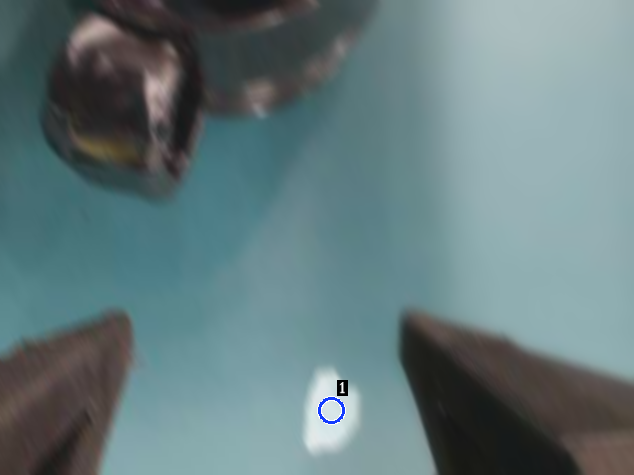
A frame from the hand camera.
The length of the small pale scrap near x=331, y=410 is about 1.8 cm.
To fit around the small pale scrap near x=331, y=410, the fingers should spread 1.2 cm.
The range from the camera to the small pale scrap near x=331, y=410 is 20.3 cm.
